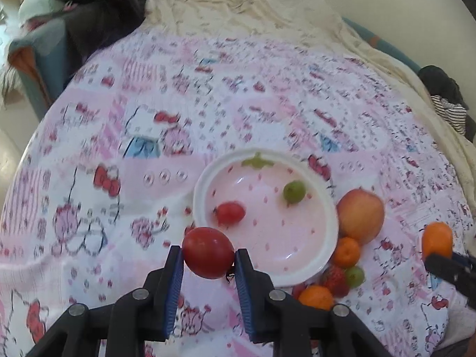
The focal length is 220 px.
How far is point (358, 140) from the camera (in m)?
0.359
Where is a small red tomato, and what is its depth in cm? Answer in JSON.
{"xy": [229, 212], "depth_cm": 25.7}
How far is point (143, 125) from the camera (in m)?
0.327
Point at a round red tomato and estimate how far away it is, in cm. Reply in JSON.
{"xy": [208, 252], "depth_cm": 11.7}
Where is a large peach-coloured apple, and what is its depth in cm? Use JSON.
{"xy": [360, 215], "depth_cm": 22.9}
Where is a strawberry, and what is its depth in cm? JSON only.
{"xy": [334, 280], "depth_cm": 21.1}
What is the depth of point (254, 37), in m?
0.664
